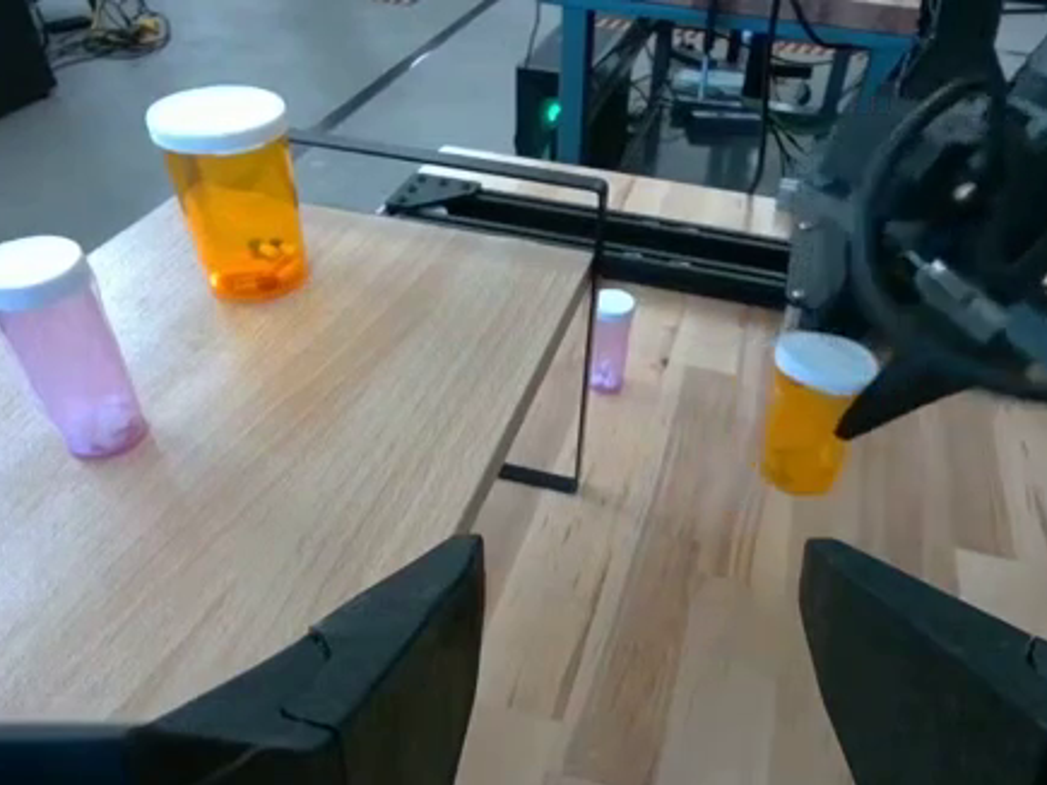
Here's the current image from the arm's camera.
<question>Checking: how far is the white cap at (210, 121) from the pink bottle at (30, 275)?
(a) 7 inches
(b) 3 inches
(c) 5 inches
(d) 4 inches</question>
<answer>d</answer>
